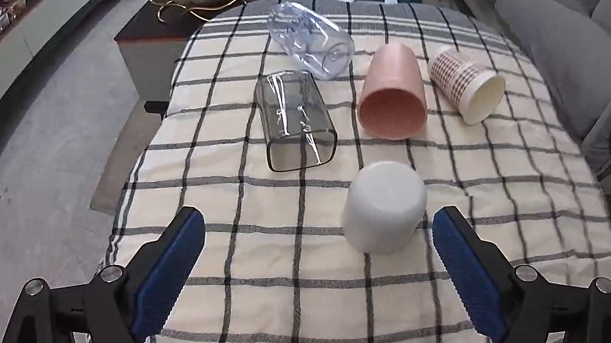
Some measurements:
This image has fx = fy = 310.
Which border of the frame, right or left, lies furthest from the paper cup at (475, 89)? Left
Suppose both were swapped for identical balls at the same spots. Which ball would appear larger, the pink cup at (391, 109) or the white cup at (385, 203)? The white cup
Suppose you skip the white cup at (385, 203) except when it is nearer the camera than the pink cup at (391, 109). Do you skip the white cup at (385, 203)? No
